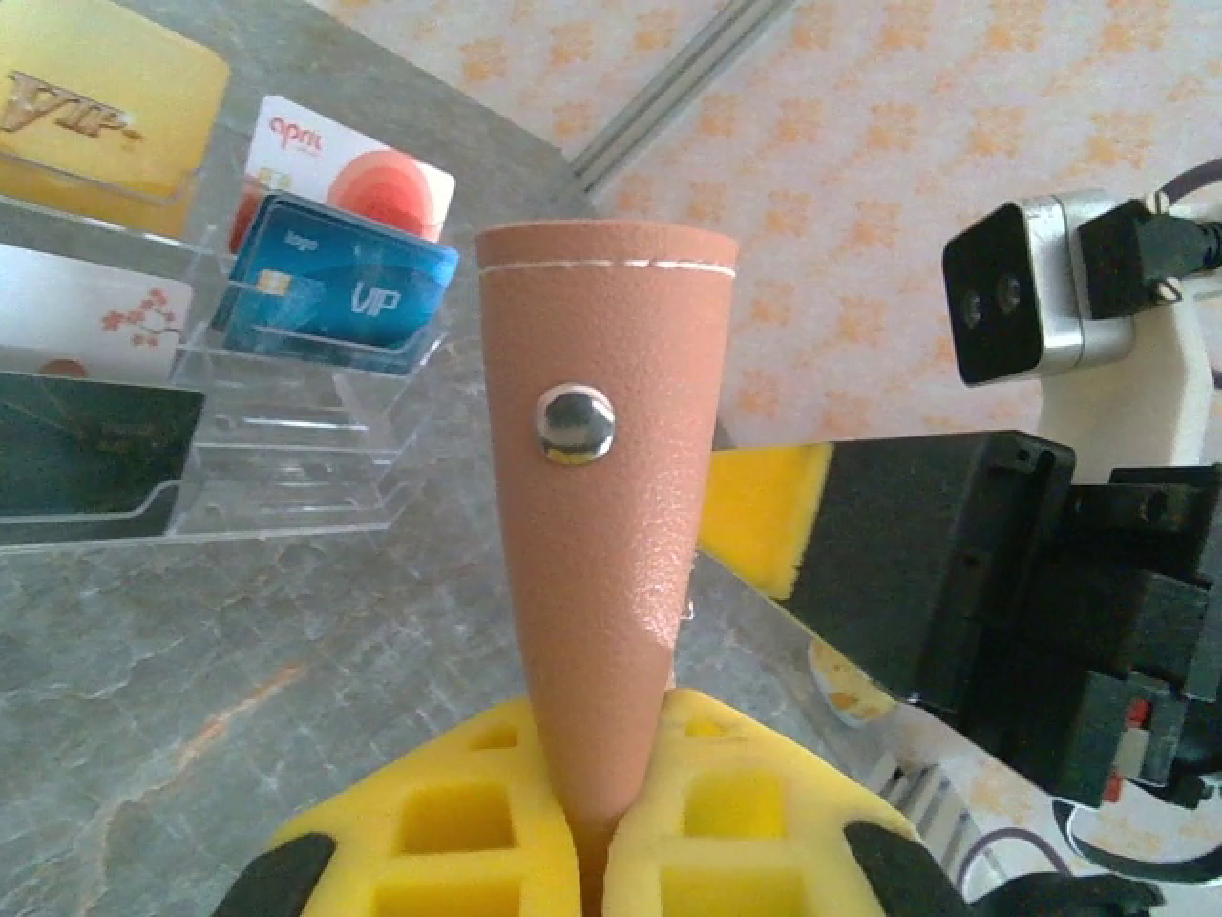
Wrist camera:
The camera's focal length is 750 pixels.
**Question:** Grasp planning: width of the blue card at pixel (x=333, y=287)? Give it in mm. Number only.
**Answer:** 57

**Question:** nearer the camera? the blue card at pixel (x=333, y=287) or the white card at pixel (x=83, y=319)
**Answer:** white card

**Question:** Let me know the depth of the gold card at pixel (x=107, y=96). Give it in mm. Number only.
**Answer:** 211

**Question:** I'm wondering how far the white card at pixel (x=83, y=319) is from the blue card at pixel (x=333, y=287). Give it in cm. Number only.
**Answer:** 8.5

